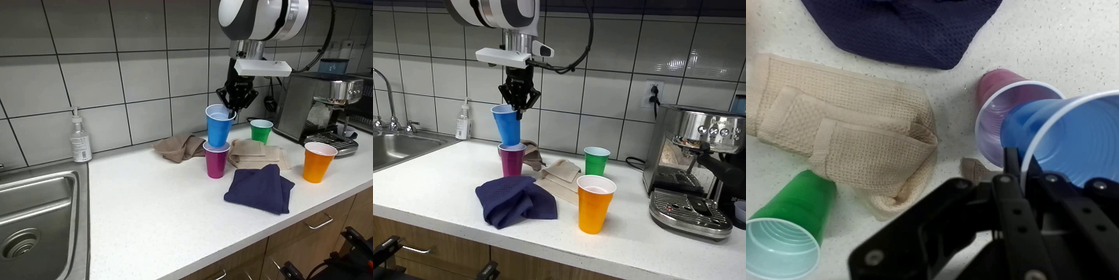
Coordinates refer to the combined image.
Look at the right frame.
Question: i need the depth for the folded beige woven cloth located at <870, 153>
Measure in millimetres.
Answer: Around 354 millimetres

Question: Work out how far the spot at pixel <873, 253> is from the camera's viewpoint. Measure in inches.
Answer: Around 3.5 inches

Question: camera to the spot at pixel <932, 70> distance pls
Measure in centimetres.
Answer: Around 36.5 centimetres

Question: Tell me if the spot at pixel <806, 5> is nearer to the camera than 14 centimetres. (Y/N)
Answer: N

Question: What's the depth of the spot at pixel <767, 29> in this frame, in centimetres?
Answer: Around 34.9 centimetres

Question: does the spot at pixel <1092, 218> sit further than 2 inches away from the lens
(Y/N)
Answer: Y

